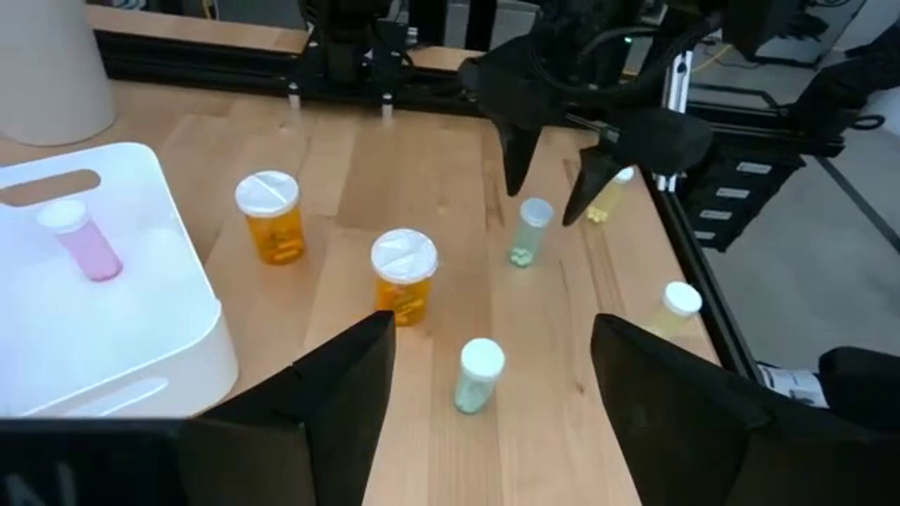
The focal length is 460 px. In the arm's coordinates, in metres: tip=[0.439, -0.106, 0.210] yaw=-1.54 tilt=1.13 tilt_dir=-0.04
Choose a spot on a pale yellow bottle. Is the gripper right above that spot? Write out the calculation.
Pale yellow bottle: pixel (682, 301)
Where the gripper would land: below the image
Offset right in the image ≈ 0.177 m
Offset up in the image ≈ 0.144 m
Image right, in the arm's axes = (cos(yaw), sin(yaw)) = (cos(-1.54), sin(-1.54)) = (0.031, -1.000)
Image up, in the arm's axes = (-sin(yaw), cos(yaw)) = (1.000, 0.031)
Move = offset right × image right + offset up × image up = 0.177 × (0.031, -1.000) + 0.144 × (1.000, 0.031) = (0.149, -0.173) m
Target = tip + move = (0.439, -0.106) + (0.149, -0.173) = (0.588, -0.279) m
Length of the move = √(0.149² + (-0.173)²) = 0.228 m
Lined up (within 0.02 m)? 0.228 ≥ 0.02, so no
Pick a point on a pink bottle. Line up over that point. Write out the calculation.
Pink bottle: pixel (63, 217)
Where the gripper would land: below the image
Offset right in the image ≈ -0.255 m
Offset up in the image ≈ 0.170 m
Image right, in the arm's axes = (cos(yaw), sin(yaw)) = (cos(-1.54), sin(-1.54)) = (0.031, -1.000)
Image up, in the arm's axes = (-sin(yaw), cos(yaw)) = (1.000, 0.031)
Move = offset right × image right + offset up × image up = -0.255 × (0.031, -1.000) + 0.170 × (1.000, 0.031) = (0.162, 0.260) m
Target = tip + move = (0.439, -0.106) + (0.162, 0.260) = (0.601, 0.154) m
Length of the move = √(0.162² + 0.260²) = 0.306 m
Lined up before the move (within 0.02 m)? 0.306 ≥ 0.02, so no
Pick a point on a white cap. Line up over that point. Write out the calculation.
White cap: pixel (404, 252)
Where the gripper would land: below the image
Offset right in the image ≈ -0.026 m
Offset up in the image ≈ 0.162 m
Image right, in the arm's axes = (cos(yaw), sin(yaw)) = (cos(-1.54), sin(-1.54)) = (0.031, -1.000)
Image up, in the arm's axes = (-sin(yaw), cos(yaw)) = (1.000, 0.031)
Move = offset right × image right + offset up × image up = -0.026 × (0.031, -1.000) + 0.162 × (1.000, 0.031) = (0.161, 0.031) m
Target = tip + move = (0.439, -0.106) + (0.161, 0.031) = (0.600, -0.075) m
Length of the move = √(0.161² + 0.031²) = 0.164 m
Lined up before the move (within 0.02 m)? 0.164 ≥ 0.02, so no
